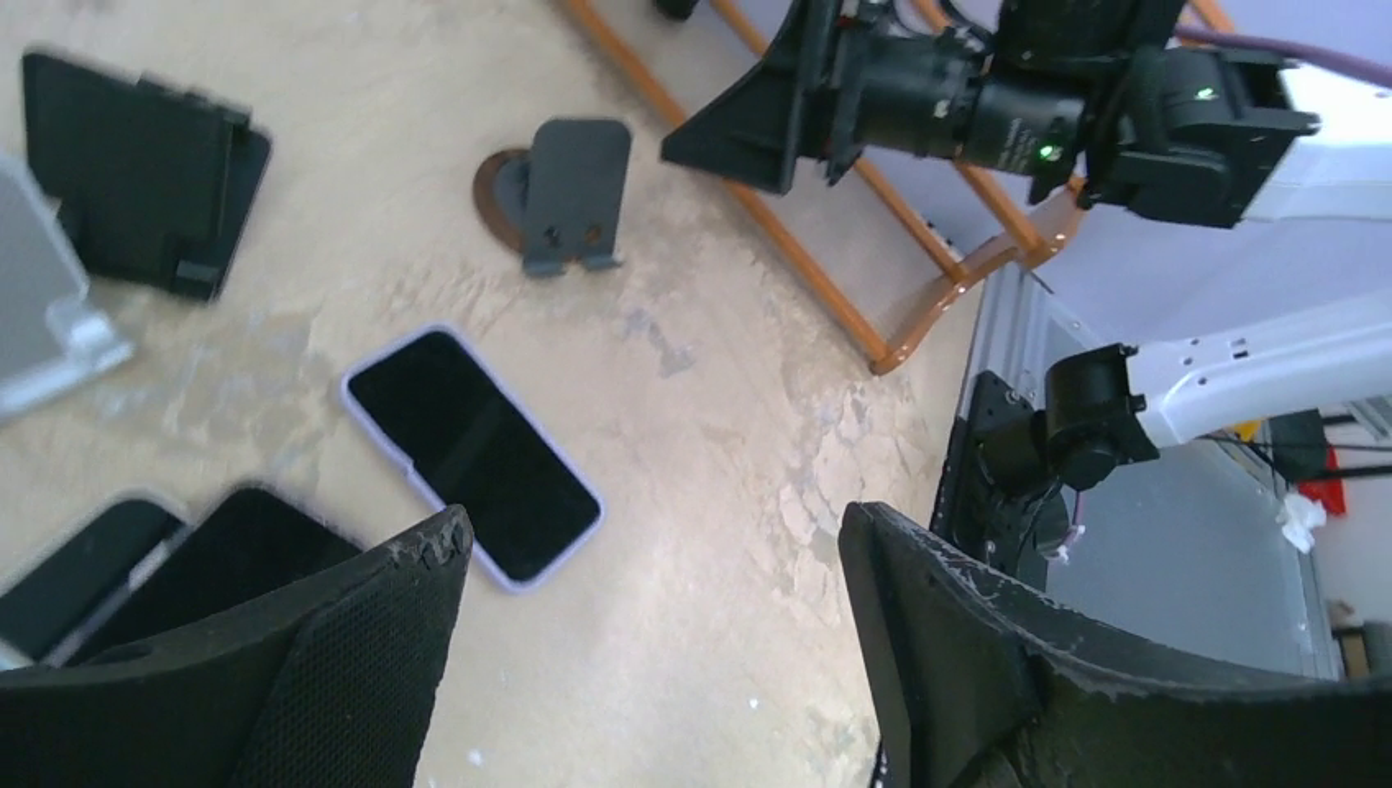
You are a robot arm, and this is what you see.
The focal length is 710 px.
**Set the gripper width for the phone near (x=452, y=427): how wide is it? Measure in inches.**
2.9 inches

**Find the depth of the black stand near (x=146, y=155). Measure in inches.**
11.7 inches

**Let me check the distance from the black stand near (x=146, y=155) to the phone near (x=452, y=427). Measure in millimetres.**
179 millimetres

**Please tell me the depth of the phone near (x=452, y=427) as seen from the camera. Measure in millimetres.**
386 millimetres

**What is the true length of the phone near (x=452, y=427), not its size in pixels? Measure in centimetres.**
15.0 centimetres

